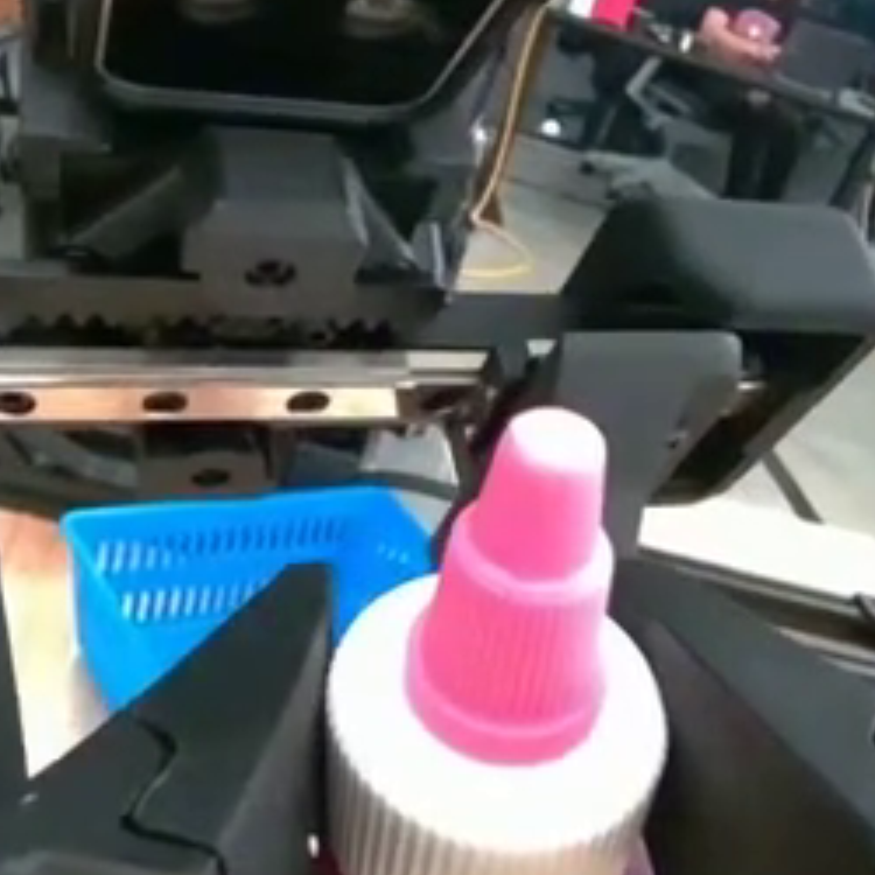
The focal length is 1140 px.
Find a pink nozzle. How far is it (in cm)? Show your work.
Pixel: (509, 670)
Edges: (500, 762), (523, 413)
Size in the image = sqrt((523 - 500)**2 + (762 - 413)**2) = 350 px
Physical size ~ 2.5 cm
Depth = focal length * physical size / size in the image = 1140 * 2.5 / 350 = 8.1 cm
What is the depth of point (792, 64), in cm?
390.8
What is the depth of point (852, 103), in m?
3.92
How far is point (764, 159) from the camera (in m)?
4.19
